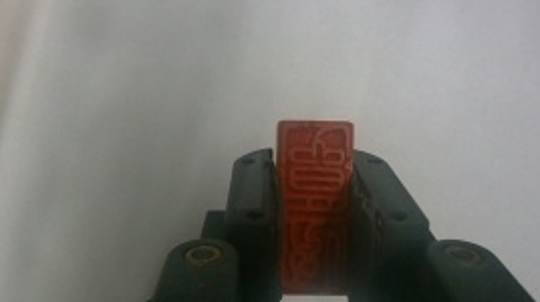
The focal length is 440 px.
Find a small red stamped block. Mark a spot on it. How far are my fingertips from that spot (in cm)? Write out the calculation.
Where the fingertips would meet: at (303, 202), depth ≈ 11.4 cm
Small red stamped block: at (317, 204), depth ≈ 8.6 cm
Ahead = object depth - fingertip depth = 8.6 - 11.4 = -2.8 cm
Right of the fingertips ≈ 0.0 cm
Down from the fingertips ≈ -0.1 cm
Distance = √(ahead² + right² + down²) = √((-2.8)² + 0.0² + (-0.1)²) = 2.8 cm
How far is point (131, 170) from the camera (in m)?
0.171
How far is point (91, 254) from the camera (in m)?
0.171
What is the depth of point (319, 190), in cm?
8.6
